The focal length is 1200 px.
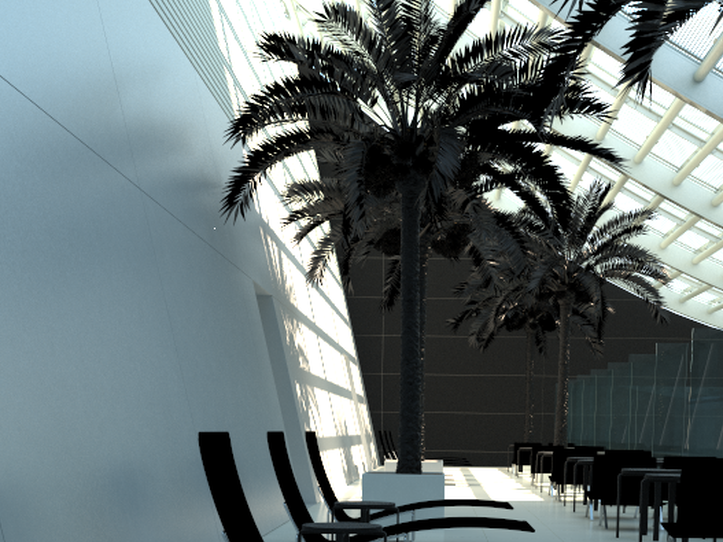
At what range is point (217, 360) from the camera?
41.5ft

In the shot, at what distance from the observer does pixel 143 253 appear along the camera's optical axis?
33.9ft

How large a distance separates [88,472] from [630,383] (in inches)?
660

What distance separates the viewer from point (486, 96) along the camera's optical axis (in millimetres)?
14238

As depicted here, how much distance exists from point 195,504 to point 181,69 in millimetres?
6761

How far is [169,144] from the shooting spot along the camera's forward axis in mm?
12953

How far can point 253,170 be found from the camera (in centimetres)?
1487

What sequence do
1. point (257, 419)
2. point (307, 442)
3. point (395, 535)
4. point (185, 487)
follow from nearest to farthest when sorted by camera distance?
point (395, 535) < point (185, 487) < point (307, 442) < point (257, 419)

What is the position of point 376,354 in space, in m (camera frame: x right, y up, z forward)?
(0.48, -2.69, 39.63)

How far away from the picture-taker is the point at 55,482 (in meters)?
6.51

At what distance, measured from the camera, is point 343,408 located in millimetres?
28522

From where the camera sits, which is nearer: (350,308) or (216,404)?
(216,404)

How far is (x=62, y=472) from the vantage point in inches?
263

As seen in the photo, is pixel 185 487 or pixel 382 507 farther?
pixel 382 507

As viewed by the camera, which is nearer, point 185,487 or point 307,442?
point 185,487

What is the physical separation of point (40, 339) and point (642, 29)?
4309mm

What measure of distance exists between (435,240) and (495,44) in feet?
18.5

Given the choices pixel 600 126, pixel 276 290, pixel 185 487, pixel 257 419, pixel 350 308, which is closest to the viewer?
pixel 185 487

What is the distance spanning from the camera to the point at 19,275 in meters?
6.91

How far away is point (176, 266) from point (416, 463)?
4548 mm

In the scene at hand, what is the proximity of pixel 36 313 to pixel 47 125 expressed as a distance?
1.78 metres

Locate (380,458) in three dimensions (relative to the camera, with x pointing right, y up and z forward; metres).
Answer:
(0.61, -6.05, 39.19)

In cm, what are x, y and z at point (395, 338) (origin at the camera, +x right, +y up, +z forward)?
(111, -216, 3964)
